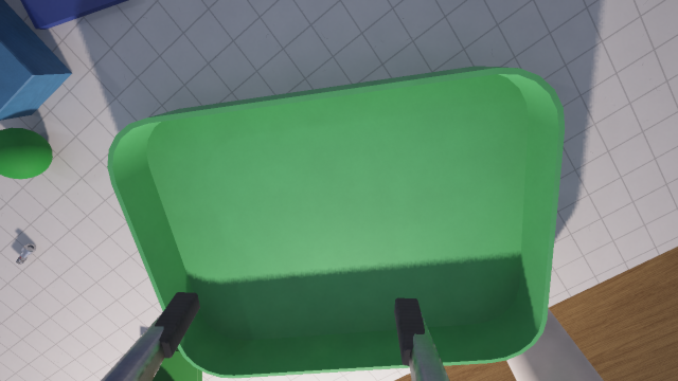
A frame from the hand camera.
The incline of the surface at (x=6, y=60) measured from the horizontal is 0°.
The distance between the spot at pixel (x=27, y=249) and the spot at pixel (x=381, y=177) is 33 cm.
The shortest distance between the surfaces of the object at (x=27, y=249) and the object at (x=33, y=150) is 8 cm.
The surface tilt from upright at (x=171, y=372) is 90°.
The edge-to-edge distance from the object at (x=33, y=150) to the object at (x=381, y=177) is 7 cm.
